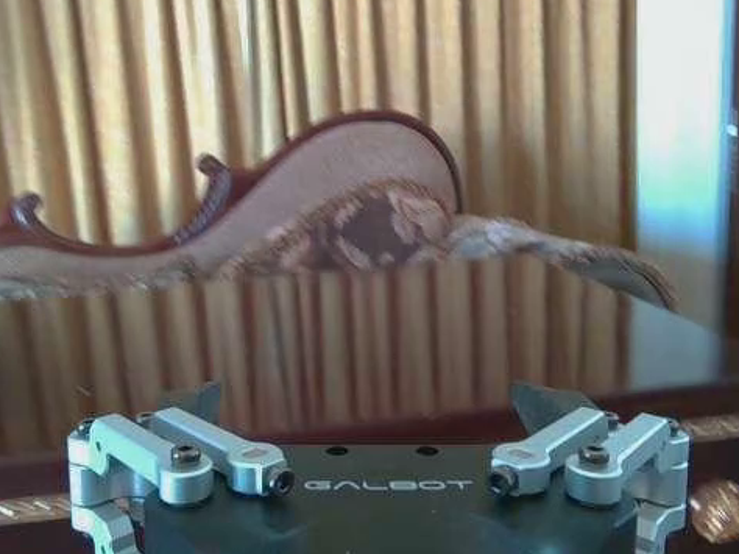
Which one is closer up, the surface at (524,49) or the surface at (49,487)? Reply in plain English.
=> Weighing the surface at (524,49) against the surface at (49,487) for camera distance, the nearer is the surface at (49,487).
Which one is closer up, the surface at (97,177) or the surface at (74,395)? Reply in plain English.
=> Weighing the surface at (97,177) against the surface at (74,395) for camera distance, the nearer is the surface at (74,395).
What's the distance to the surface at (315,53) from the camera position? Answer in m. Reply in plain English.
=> The surface at (315,53) lies at roughly 2.41 m from the camera.
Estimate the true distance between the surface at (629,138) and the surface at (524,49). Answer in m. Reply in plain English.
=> The segment joining the surface at (629,138) and the surface at (524,49) has a length of 0.59 m.
